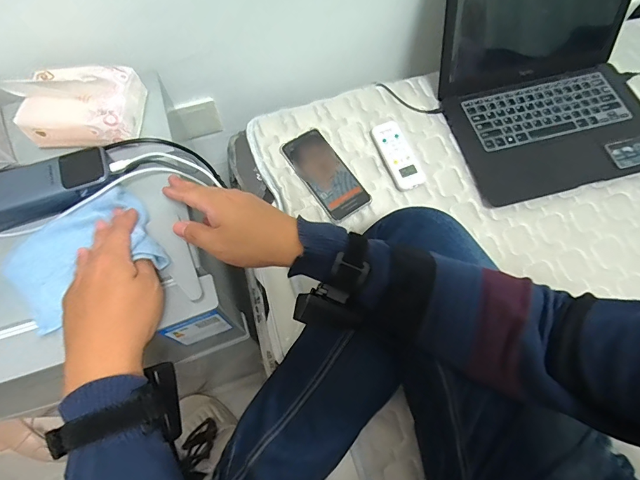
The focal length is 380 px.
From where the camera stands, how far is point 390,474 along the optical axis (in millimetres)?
514

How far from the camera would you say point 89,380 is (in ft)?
0.990

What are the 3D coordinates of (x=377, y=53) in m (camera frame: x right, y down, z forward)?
(0.117, -0.380, 0.778)

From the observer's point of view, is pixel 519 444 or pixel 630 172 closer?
pixel 519 444

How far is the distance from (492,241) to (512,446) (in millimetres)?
310

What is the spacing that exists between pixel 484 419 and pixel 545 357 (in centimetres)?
11.7

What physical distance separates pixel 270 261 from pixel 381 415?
1.014 feet

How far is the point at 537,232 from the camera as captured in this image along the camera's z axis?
622 millimetres

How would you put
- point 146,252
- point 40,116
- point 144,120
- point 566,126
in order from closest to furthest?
point 146,252 → point 40,116 → point 144,120 → point 566,126

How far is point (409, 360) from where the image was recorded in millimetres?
437

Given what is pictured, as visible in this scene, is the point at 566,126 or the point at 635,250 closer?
the point at 635,250

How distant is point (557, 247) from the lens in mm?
611

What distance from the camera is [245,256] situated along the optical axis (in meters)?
0.372

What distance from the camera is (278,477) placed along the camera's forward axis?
0.472m

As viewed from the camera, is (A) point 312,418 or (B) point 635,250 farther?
(B) point 635,250

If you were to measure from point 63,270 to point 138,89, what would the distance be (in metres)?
0.254

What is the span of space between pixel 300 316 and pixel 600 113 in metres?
0.677

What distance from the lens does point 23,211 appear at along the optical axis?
1.414ft

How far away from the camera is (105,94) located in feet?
1.524

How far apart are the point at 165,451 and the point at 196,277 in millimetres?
171

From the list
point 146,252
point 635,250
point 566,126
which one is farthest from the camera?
point 566,126

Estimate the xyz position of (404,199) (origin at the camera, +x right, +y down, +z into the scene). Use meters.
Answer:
(0.139, -0.067, 0.632)

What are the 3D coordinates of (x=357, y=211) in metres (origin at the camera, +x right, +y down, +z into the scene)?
(0.061, -0.046, 0.625)
